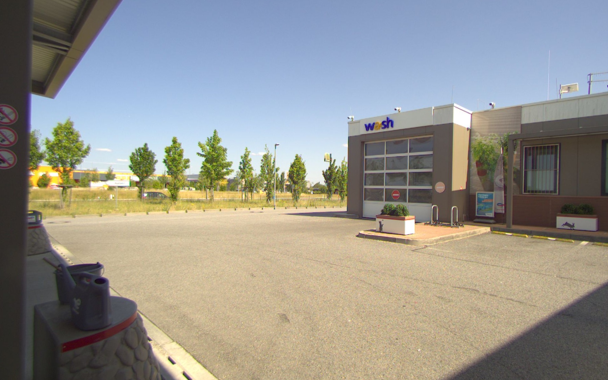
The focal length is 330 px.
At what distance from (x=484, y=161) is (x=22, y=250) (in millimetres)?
14745

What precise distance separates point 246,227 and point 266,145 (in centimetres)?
2120

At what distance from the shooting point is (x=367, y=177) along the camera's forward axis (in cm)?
1749

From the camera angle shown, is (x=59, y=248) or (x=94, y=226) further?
(x=94, y=226)

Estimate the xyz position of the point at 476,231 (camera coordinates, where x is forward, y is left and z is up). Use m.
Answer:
(10.47, -5.47, -1.27)

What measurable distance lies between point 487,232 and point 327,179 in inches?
1424

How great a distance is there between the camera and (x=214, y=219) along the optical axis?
1427 centimetres

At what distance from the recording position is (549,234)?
9748 mm

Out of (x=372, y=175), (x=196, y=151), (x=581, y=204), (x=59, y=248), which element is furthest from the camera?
(x=196, y=151)

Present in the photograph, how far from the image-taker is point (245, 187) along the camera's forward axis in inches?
1348

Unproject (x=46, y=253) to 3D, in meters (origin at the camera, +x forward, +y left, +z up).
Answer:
(7.11, 5.44, -1.29)

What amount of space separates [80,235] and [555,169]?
1546 centimetres

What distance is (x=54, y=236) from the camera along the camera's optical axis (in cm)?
951

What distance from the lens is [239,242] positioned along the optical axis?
859cm

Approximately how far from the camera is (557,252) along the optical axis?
762cm

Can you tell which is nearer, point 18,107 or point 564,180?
point 18,107

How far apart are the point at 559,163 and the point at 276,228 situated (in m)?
10.1

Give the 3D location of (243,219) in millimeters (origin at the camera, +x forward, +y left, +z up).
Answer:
(13968, 2550, -1180)

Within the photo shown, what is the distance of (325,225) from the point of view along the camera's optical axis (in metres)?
11.7

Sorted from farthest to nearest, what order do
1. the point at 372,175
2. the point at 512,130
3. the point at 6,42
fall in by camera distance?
the point at 372,175 > the point at 512,130 > the point at 6,42

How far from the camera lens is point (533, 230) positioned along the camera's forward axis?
10487 millimetres

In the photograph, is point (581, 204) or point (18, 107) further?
point (581, 204)

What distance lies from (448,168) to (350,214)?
16.1 ft
